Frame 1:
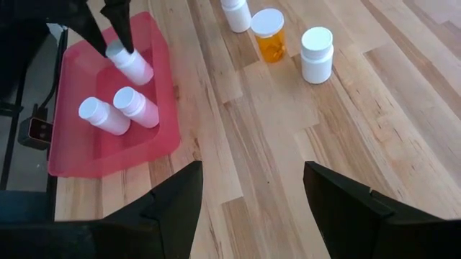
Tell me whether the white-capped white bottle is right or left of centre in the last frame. left
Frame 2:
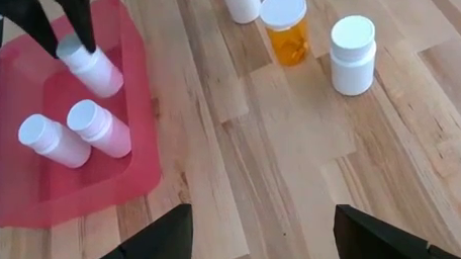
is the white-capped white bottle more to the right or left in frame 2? left
